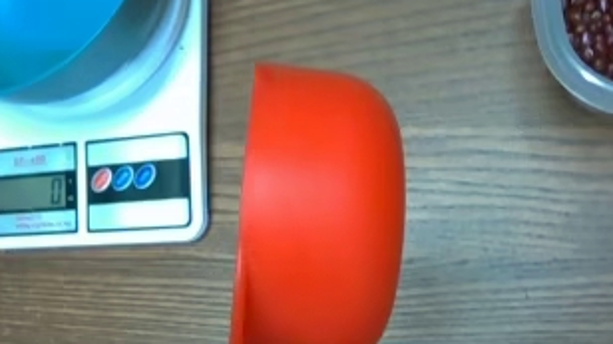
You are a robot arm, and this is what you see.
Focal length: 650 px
Which is the more faraway one, point (0,64) or point (307,108)?
=> point (0,64)
Which is the more faraway one, point (552,191) or point (219,72)?
=> point (219,72)
I want to know how far point (610,255) is from the camera.
=> 33.3cm
camera to point (454,92) distance pls
=> 36.7cm
What's the z-distance of point (176,86) from the camera?
=> 37.7cm
Give an estimate of the distance between point (307,108) and point (454,92).
=> 26.8cm
